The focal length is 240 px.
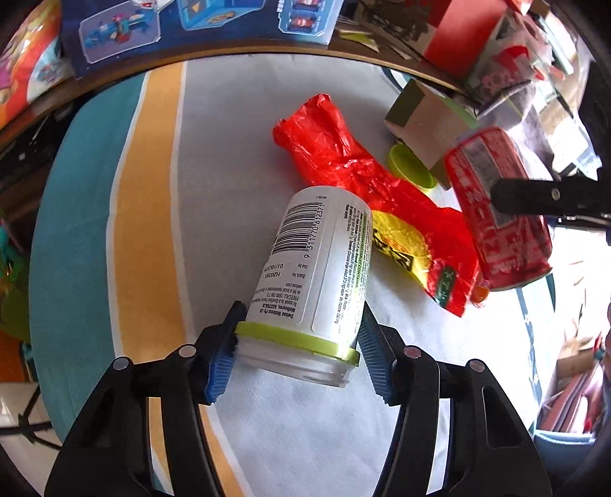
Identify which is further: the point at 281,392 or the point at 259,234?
the point at 259,234

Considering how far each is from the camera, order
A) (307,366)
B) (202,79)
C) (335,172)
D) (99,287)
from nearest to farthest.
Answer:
(307,366), (99,287), (335,172), (202,79)

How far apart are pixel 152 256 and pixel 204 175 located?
70 millimetres

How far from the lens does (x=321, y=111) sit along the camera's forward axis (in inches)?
6.25

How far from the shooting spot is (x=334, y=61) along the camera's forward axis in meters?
0.28

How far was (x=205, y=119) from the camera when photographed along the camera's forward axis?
7.14 inches

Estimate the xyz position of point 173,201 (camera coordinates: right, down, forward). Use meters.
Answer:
(-0.091, -0.033, 0.143)

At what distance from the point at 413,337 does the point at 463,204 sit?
94 mm

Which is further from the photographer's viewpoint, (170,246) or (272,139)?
(272,139)

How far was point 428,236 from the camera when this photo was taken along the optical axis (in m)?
0.17

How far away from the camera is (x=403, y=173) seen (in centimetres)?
19.0

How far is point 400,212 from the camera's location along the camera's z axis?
0.18 m

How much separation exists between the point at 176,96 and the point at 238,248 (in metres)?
0.20

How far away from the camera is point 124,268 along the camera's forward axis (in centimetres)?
11.8

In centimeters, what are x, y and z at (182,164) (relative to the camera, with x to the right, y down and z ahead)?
(-9.5, -6.6, 15.7)

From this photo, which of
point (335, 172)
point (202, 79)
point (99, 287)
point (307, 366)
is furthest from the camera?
point (202, 79)

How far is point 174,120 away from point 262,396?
23.6 centimetres

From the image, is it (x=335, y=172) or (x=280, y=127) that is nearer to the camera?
(x=280, y=127)

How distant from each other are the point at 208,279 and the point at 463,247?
18.9 cm

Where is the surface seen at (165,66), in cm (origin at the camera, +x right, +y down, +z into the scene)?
(-18.2, -24.1, 19.8)

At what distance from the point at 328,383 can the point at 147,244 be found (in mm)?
133

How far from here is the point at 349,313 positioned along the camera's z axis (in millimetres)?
88

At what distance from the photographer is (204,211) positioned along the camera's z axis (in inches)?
5.75
